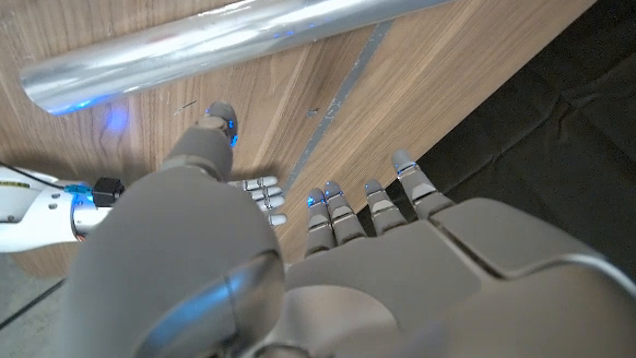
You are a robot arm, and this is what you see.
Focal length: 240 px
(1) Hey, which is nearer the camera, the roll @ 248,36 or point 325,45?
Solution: the roll @ 248,36
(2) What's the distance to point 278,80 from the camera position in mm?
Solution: 319 millimetres
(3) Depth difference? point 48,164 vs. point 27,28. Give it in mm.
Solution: 120 millimetres
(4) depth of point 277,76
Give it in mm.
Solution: 315 millimetres
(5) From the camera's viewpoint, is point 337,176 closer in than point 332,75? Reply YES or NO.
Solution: NO
